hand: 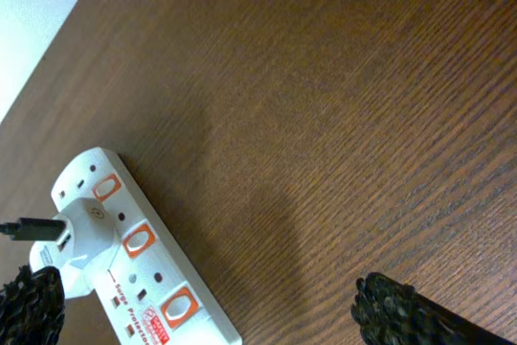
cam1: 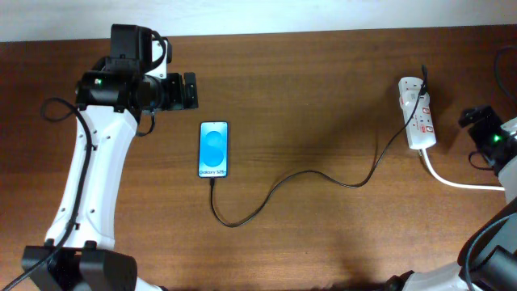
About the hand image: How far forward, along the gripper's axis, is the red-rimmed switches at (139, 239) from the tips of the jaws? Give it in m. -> 0.107
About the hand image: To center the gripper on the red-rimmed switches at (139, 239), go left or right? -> left
